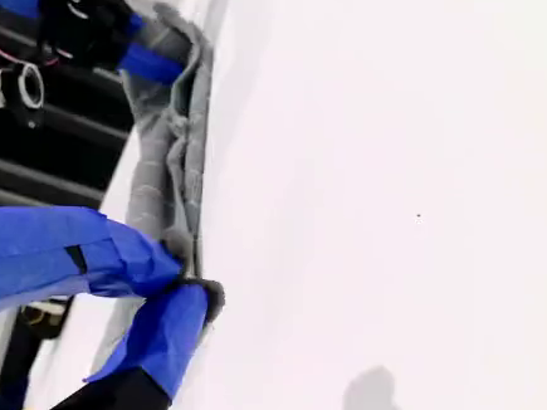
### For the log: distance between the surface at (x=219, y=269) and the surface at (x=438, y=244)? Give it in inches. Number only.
6

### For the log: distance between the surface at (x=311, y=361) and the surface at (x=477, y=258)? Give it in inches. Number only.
3

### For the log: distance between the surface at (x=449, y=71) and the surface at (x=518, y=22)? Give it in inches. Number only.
1

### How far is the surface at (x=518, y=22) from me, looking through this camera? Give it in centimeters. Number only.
16

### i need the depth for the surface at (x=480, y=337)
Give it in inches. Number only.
5

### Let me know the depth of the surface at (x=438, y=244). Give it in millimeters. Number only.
155

